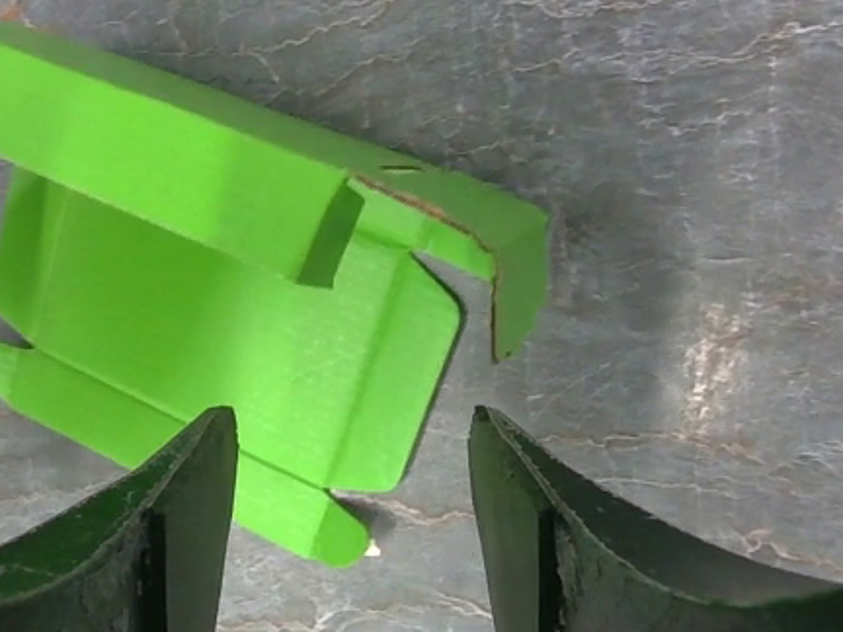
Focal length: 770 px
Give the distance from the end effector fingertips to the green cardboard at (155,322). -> 119 millimeters.
